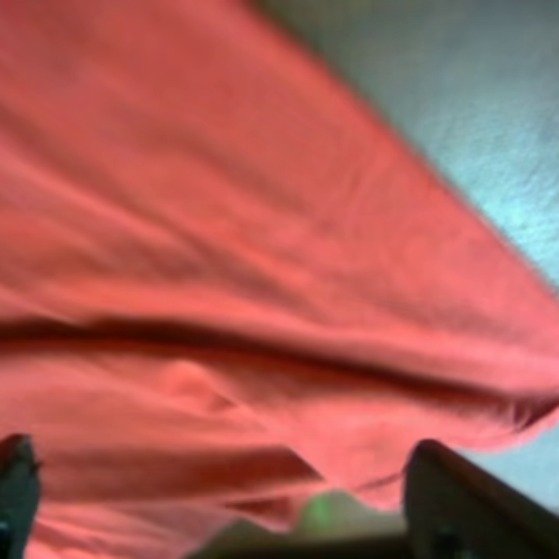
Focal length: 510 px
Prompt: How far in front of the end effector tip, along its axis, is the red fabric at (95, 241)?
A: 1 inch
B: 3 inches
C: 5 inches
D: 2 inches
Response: C

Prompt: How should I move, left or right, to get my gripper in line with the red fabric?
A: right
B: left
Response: B

